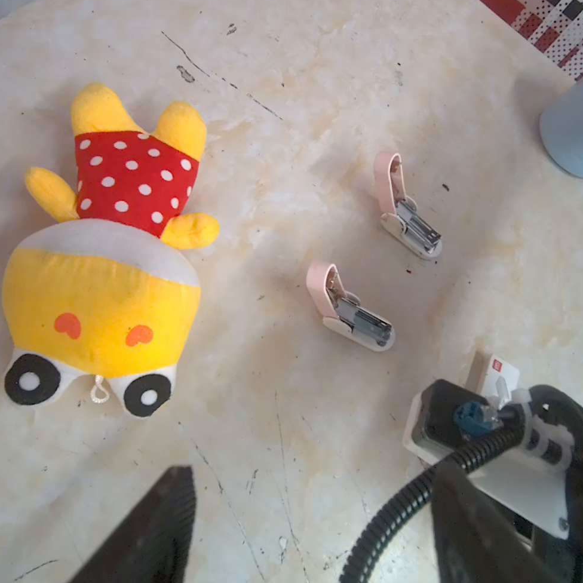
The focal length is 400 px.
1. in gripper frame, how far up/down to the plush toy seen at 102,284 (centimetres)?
3.3 down
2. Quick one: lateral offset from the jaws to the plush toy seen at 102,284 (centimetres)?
12.2 to the left
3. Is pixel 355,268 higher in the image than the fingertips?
yes
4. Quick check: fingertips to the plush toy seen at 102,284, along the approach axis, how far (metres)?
0.150
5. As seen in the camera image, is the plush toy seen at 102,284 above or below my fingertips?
above
